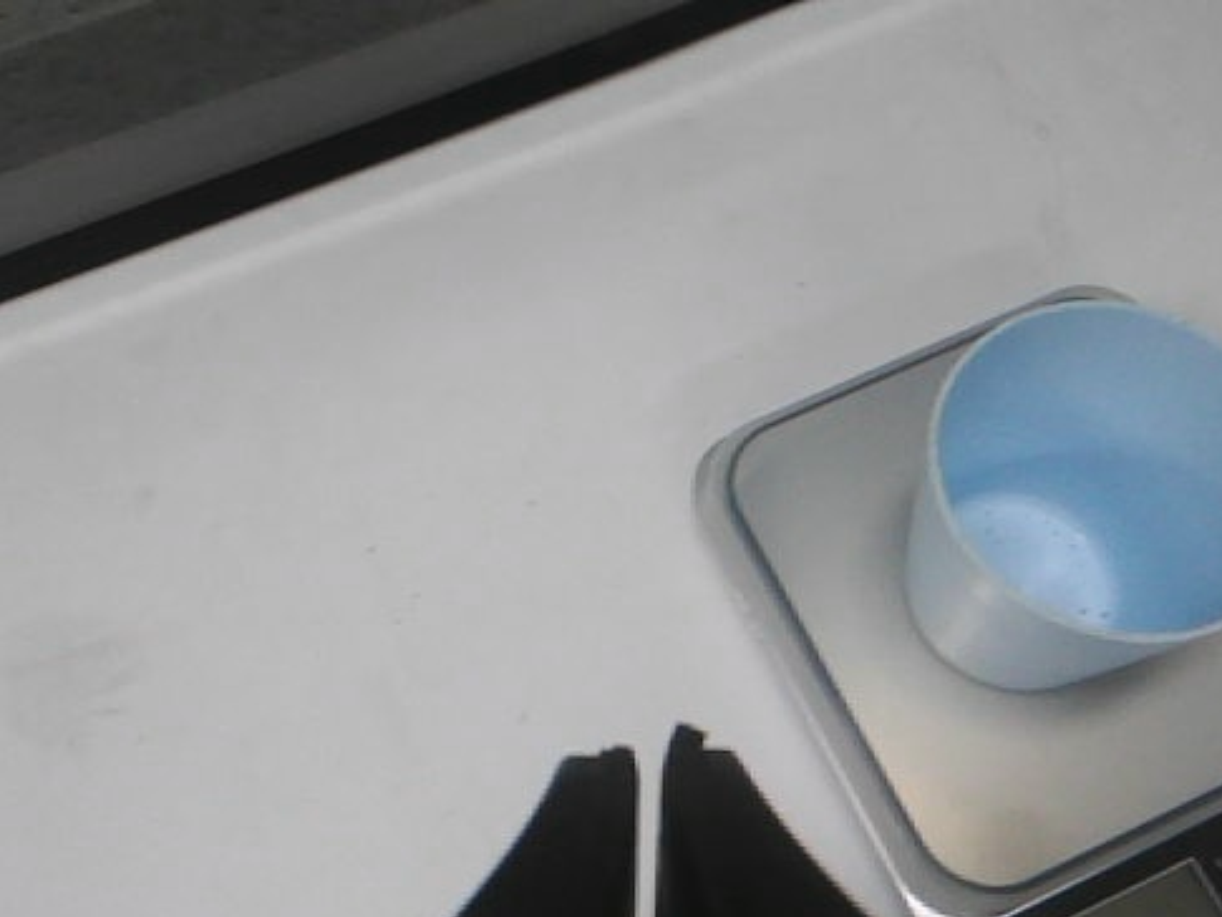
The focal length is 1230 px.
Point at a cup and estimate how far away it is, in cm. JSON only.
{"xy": [1109, 510], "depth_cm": 30.8}
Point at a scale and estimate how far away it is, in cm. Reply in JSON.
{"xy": [1150, 857], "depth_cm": 31.9}
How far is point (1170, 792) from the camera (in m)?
0.31
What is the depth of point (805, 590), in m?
0.33
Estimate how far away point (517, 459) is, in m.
0.38
